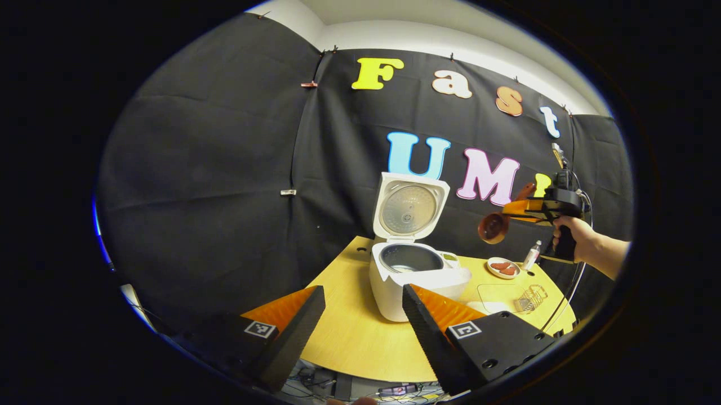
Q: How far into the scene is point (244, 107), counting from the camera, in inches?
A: About 21.0in
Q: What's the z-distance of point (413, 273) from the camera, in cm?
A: About 37.3cm
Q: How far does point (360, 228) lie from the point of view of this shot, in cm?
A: About 101.4cm
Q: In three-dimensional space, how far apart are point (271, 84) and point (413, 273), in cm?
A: About 104.2cm
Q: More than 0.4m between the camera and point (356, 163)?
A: Yes
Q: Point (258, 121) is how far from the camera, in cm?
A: About 63.4cm
